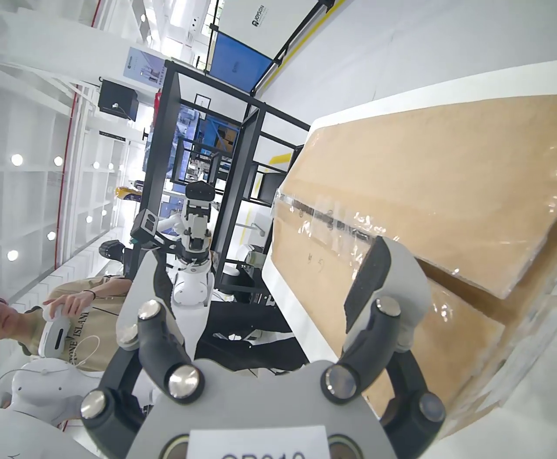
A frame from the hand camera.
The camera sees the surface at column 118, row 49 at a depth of 307.8 centimeters.
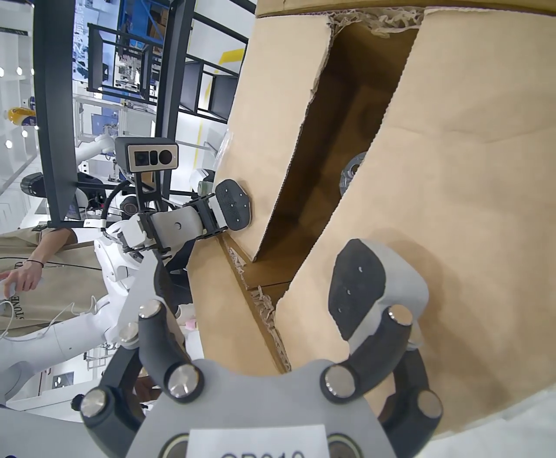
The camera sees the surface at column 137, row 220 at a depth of 21.8 centimeters.
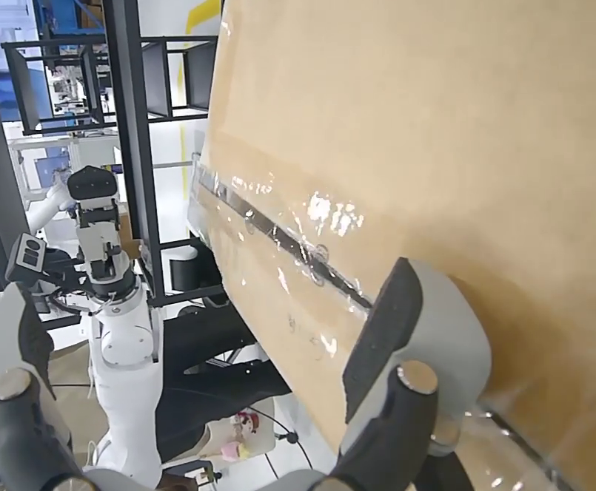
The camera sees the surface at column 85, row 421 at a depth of 73.4 centimeters.
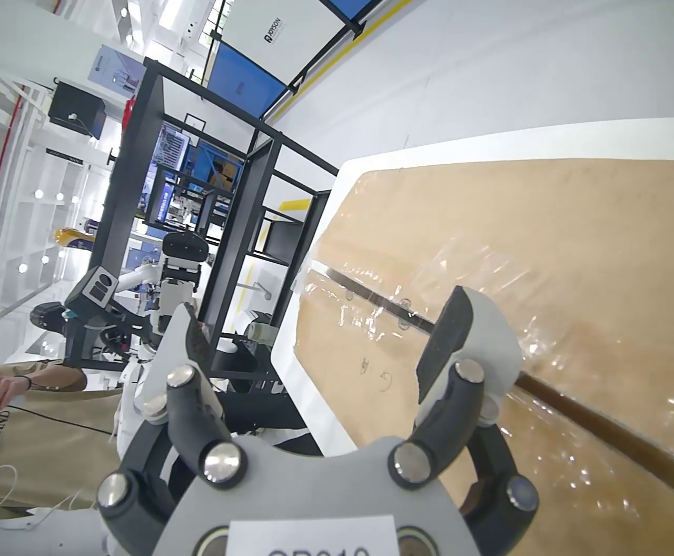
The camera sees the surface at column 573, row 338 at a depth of 10.9 centimeters.
